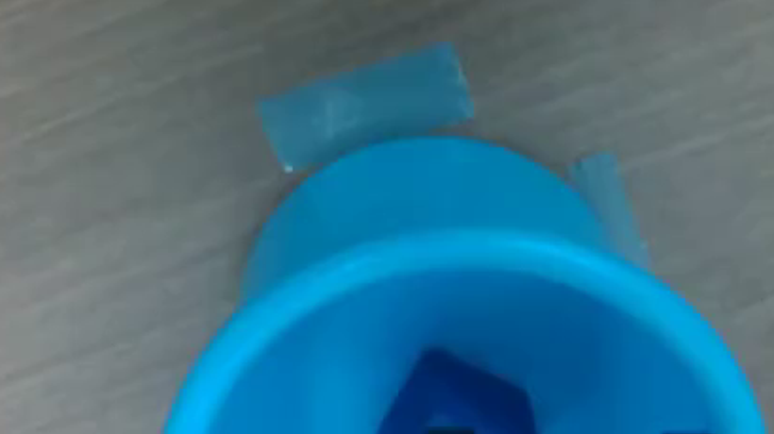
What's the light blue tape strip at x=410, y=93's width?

1.6 cm or so.

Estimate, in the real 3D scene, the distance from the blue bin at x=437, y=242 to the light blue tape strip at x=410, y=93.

Approximately 7.2 cm.

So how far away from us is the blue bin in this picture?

The camera is 17.8 cm from the blue bin.

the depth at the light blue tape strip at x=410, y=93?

24.6 cm from the camera.

